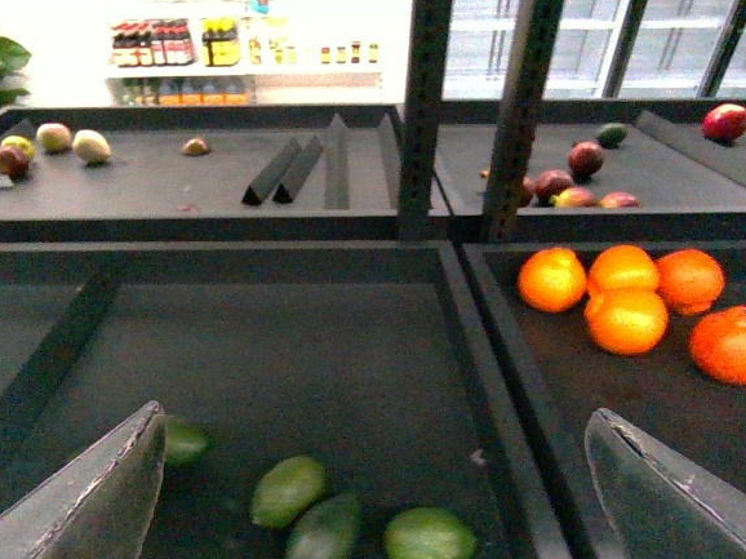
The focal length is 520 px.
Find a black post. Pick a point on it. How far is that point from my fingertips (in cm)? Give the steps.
Where the fingertips would meet: pixel (373, 424), depth ≈ 10.0 cm
Black post: pixel (426, 129), depth ≈ 75.9 cm
Ahead = object depth − fingertip depth = 75.9 − 10.0 = 65.9 cm
Right of the fingertips ≈ 13.0 cm
Down from the fingertips ≈ -28.8 cm
Straight-line distance = √(ahead² + right² + down²) = √(65.9² + 13.0² + (-28.8)²) = 73.1 cm
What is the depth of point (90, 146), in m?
1.257
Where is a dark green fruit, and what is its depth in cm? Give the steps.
Location: (323, 536)
Edges: (294, 526), (351, 554)
Span in the image = √((351 − 294)² + (554 − 526)²) = 64 px
Actual span ≈ 5.7 cm
Distance = focal length × actual span / span in the image = 520 × 5.7 / 64 = 46.3 cm
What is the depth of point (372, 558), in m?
0.484
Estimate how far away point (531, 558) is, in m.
0.434
